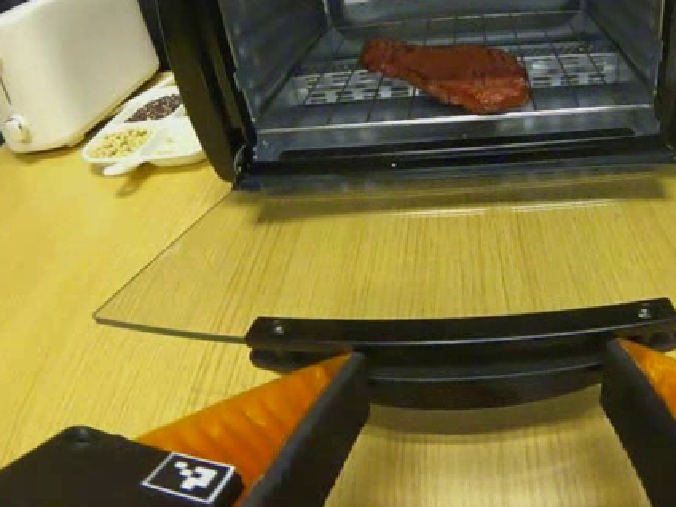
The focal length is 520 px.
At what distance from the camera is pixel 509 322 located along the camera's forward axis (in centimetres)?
15.6

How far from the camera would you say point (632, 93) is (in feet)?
0.785

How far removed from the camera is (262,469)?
99mm

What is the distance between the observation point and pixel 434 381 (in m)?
0.153

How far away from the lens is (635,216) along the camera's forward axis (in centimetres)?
24.1

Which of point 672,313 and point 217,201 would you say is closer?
point 672,313

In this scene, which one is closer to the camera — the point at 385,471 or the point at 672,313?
the point at 672,313

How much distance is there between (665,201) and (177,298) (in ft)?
0.932

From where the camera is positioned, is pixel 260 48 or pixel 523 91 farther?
pixel 260 48

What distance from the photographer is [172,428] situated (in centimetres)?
11.4

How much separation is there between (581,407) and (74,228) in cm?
36.1

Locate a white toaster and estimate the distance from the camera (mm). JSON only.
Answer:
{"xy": [58, 55], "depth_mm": 413}

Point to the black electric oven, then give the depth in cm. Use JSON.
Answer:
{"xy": [464, 18], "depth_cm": 40.4}

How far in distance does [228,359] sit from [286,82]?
0.213m

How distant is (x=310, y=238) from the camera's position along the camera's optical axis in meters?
0.299

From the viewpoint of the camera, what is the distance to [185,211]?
0.351 metres

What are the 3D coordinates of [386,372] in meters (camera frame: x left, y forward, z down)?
(-0.013, 0.160, 0.043)

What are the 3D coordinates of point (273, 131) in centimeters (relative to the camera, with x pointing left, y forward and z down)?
(4.2, 30.5, -8.2)

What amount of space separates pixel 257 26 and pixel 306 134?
0.086m
